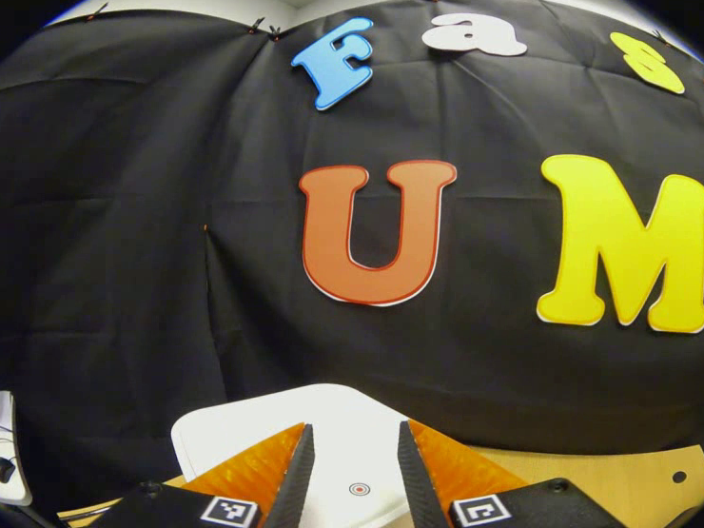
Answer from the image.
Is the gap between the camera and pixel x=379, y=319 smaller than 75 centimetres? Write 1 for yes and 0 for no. 1
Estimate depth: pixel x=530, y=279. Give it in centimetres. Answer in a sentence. Pixel x=530, y=279 sits 39.7 centimetres from the camera.
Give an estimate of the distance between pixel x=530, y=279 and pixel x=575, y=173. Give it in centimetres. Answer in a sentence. The actual distance between pixel x=530, y=279 and pixel x=575, y=173 is close to 20.8 centimetres.
